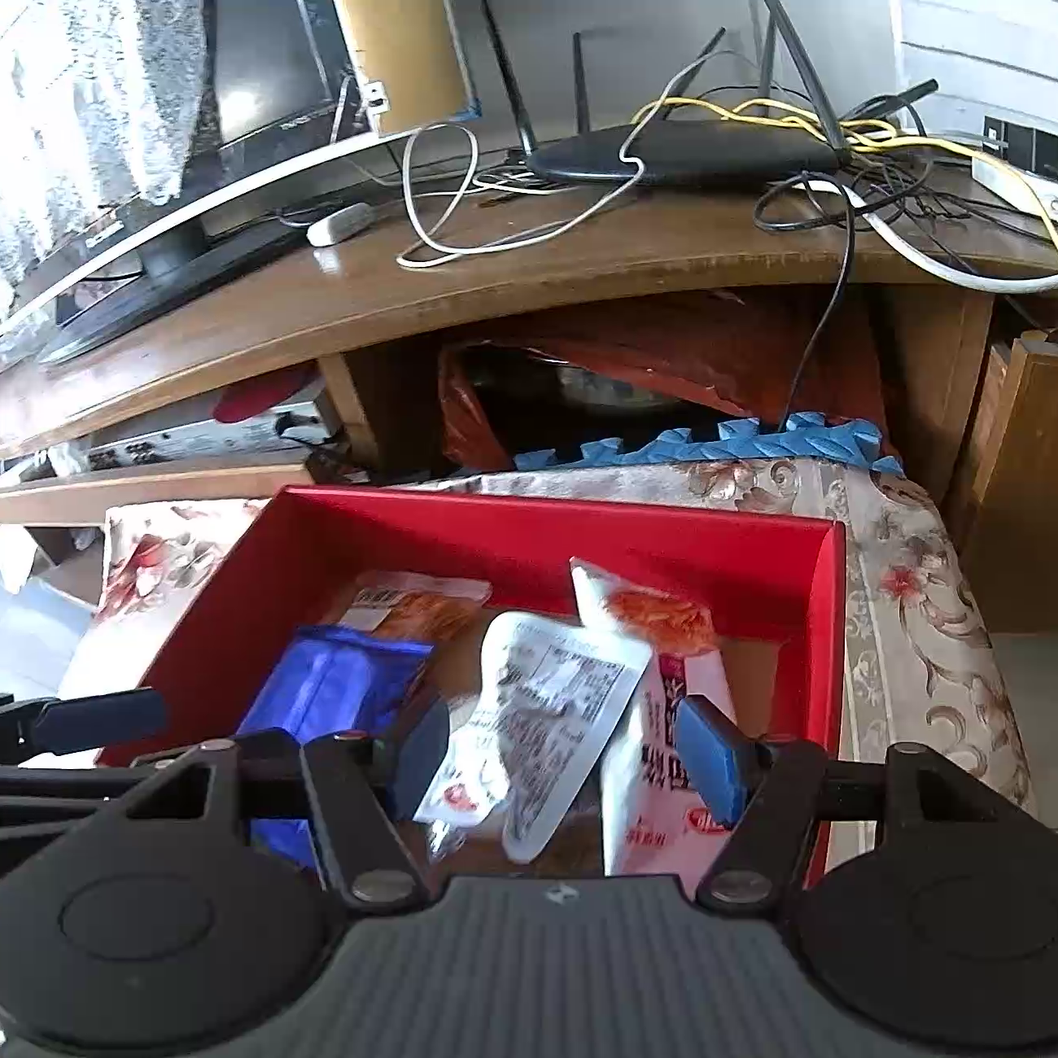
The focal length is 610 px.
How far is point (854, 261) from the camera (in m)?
0.254
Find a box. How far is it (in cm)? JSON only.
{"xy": [769, 578], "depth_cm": 24.4}
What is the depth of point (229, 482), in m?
0.376
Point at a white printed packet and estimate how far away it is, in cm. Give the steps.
Pixel: (557, 684)
Edge pixels: (475, 708), (597, 760)
Apparent size = √((597 - 475)² + (760 - 708)²) = 133 px
Actual size ≈ 4.5 cm
Depth = focal length · actual size / apparent size = 610 · 4.5 / 133 = 20.6 cm
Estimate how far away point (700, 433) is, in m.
0.394
